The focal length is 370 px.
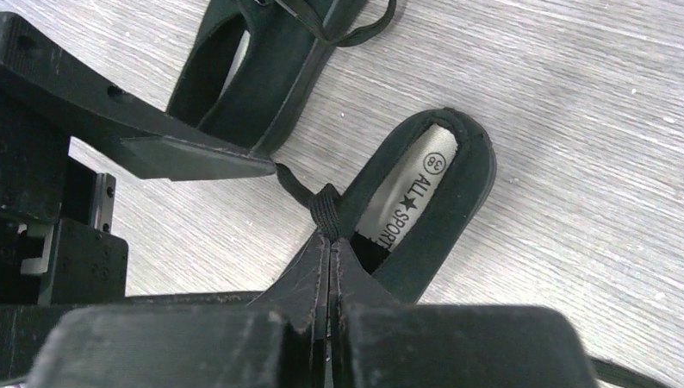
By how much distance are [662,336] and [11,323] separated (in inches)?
11.23

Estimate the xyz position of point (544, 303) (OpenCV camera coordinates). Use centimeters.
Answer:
(12.0, 6.4, 21.8)

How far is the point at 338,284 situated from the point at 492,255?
0.166 metres

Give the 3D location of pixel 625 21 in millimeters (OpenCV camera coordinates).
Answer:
(145, -88, 192)

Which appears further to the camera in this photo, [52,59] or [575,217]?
[575,217]

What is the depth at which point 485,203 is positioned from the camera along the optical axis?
226 millimetres

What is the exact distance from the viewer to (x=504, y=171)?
22.1cm

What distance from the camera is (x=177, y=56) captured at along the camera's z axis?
0.311m

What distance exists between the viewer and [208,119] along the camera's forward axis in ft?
0.740

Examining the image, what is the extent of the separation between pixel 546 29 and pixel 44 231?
10.29 inches

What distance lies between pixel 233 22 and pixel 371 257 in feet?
0.522

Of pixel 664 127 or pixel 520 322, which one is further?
pixel 664 127

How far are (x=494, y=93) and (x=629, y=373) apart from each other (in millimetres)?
173

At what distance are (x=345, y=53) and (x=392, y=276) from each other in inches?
5.97

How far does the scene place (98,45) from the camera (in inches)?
13.71

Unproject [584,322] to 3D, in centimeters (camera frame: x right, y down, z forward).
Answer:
(13.9, 7.4, 21.1)

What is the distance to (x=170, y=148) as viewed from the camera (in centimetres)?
16.9

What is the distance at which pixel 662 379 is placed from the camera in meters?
0.199

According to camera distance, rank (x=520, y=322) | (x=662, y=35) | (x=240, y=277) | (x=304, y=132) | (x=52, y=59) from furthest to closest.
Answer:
(x=240, y=277)
(x=304, y=132)
(x=662, y=35)
(x=52, y=59)
(x=520, y=322)

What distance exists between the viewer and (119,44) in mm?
337

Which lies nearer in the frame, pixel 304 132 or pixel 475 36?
pixel 475 36

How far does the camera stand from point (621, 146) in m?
0.197

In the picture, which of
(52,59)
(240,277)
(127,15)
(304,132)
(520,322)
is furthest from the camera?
(127,15)
